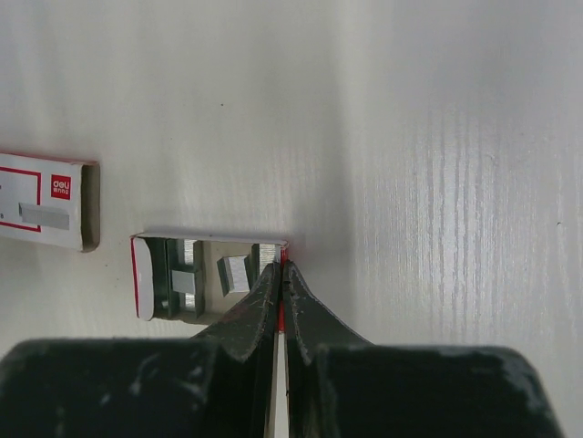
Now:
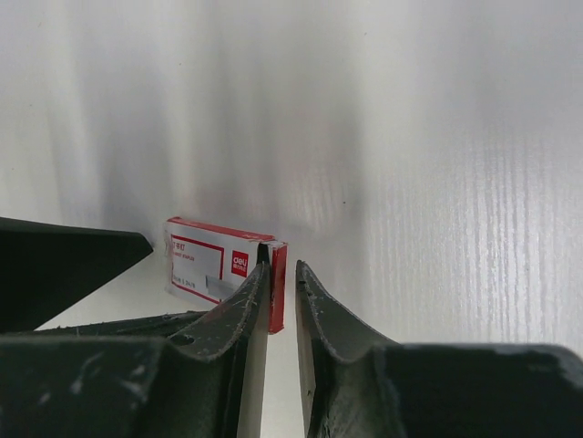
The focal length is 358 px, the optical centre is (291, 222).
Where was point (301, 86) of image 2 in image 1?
out of view
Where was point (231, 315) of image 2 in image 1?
on the gripper
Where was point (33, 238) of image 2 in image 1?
moved
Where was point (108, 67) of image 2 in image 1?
out of view
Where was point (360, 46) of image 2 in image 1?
out of view
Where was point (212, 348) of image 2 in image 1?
on the gripper
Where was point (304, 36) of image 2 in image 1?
out of view
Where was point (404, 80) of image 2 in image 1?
out of view
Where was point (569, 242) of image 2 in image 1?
[456, 140]
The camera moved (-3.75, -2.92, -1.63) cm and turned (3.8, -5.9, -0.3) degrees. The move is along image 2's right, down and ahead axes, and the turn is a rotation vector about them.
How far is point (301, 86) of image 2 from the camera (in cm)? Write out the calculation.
Match in image 1: out of view, so can't triangulate
Depth by eye ≈ 16.5 cm
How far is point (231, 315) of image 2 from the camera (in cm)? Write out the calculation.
Match in image 1: it moves with the camera, so can't triangulate
Depth by eye ≈ 9.0 cm
